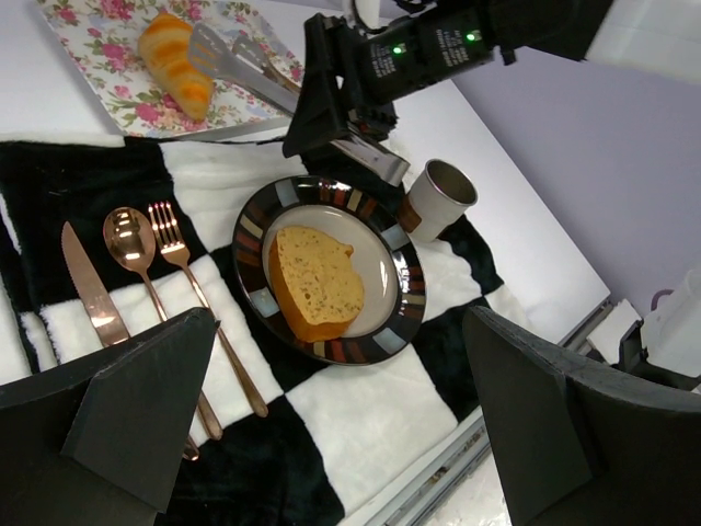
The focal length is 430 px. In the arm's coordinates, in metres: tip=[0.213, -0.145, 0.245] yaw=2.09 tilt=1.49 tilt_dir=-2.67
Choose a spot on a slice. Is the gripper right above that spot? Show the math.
Slice: pixel (318, 287)
Going straight down, the gripper lands at: (200, 444)
Error right in the picture ≈ 0.078 m
Error up in the picture ≈ 0.143 m
Picture right, in the arm's axes = (cos(yaw), sin(yaw)) = (cos(2.09), sin(2.09)) = (-0.496, 0.868)
Picture up, in the arm's axes = (-sin(yaw), cos(yaw)) = (-0.868, -0.496)
Move = error right · picture right + error up · picture up = 0.078 · (-0.496, 0.868) + 0.143 · (-0.868, -0.496) = (-0.163, -0.003) m
New position = tip + move = (0.213, -0.145) + (-0.163, -0.003) = (0.050, -0.148) m
Distance to move = √((-0.163)² + (-0.003)²) = 0.163 m
Lined up (within 0.02 m)? 0.163 ≥ 0.02, so no
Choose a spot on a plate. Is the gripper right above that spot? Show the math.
Plate: pixel (326, 205)
Going straight down, the gripper lands at: (200, 444)
Error right in the picture ≈ 0.091 m
Error up in the picture ≈ 0.266 m
Picture right, in the arm's axes = (cos(yaw), sin(yaw)) = (cos(2.09), sin(2.09)) = (-0.496, 0.868)
Picture up, in the arm's axes = (-sin(yaw), cos(yaw)) = (-0.868, -0.496)
Move = error right · picture right + error up · picture up = 0.091 · (-0.496, 0.868) + 0.266 · (-0.868, -0.496) = (-0.276, -0.053) m
New position = tip + move = (0.213, -0.145) + (-0.276, -0.053) = (-0.063, -0.198) m
Distance to move = √((-0.276)² + (-0.053)²) = 0.281 m
Lined up (within 0.02 m)? 0.281 ≥ 0.02, so no
